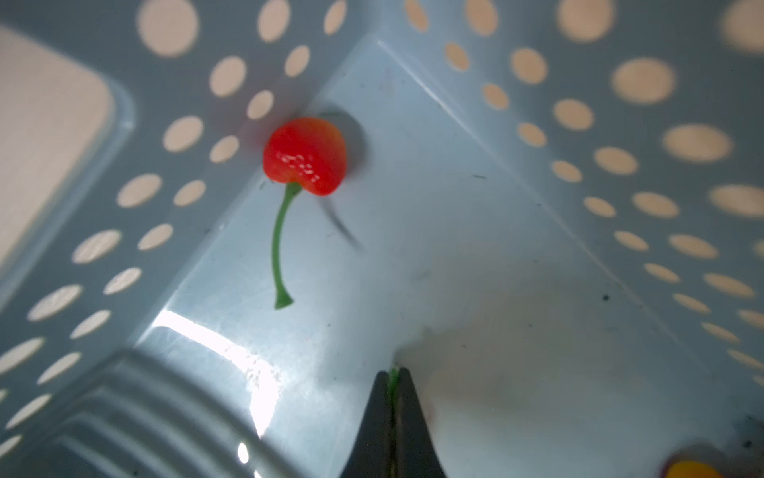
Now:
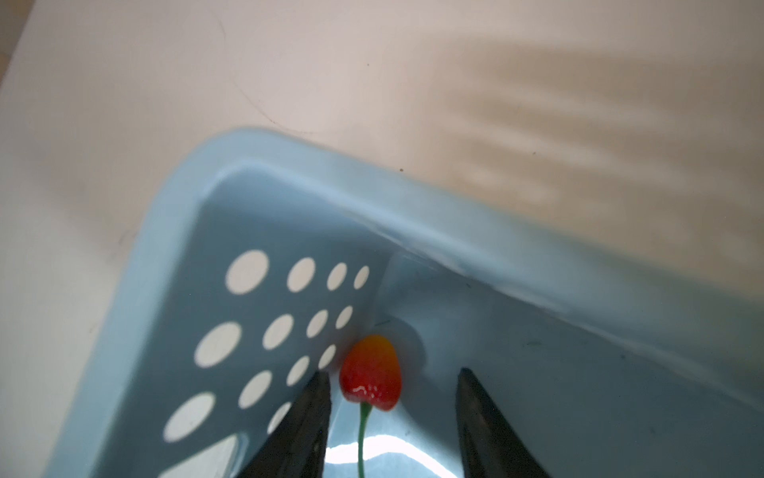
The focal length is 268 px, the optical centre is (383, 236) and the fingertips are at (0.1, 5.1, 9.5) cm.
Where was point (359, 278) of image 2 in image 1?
[331, 17]
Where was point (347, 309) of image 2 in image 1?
[302, 51]
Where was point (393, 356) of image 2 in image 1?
[341, 141]
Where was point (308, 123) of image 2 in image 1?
out of view
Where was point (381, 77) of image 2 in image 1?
out of view
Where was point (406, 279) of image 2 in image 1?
[372, 75]
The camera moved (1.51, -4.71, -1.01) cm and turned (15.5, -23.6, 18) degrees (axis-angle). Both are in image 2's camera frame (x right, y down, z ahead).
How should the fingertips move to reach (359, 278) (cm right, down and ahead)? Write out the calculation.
In image 1: (331, 17)
Lens distortion: small, but non-square pixels can throw off triangulation
Estimated depth ≈ 9.6 cm
Right of the camera = (x - centre x) × depth / focal length = (359 - 383) × 9.6 / 268 = -0.9 cm
Down from the camera = (y - centre y) × depth / focal length = (278 - 236) × 9.6 / 268 = 1.5 cm
Offset = (right, down, depth) - fingertips = (-0.9, 1.5, 9.6) - (0.1, 5.1, 9.5) = (-1.0, -3.6, 0.1) cm
Would closing now pinch that exact spot? no
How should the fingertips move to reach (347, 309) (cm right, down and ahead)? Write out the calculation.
In image 1: (302, 51)
Lens distortion: small, but non-square pixels can throw off triangulation
Estimated depth ≈ 9.7 cm
Right of the camera = (x - centre x) × depth / focal length = (347 - 383) × 9.7 / 268 = -1.3 cm
Down from the camera = (y - centre y) × depth / focal length = (309 - 236) × 9.7 / 268 = 2.6 cm
Offset = (right, down, depth) - fingertips = (-1.3, 2.6, 9.7) - (0.1, 5.1, 9.5) = (-1.4, -2.5, 0.2) cm
Would closing now pinch that exact spot? no
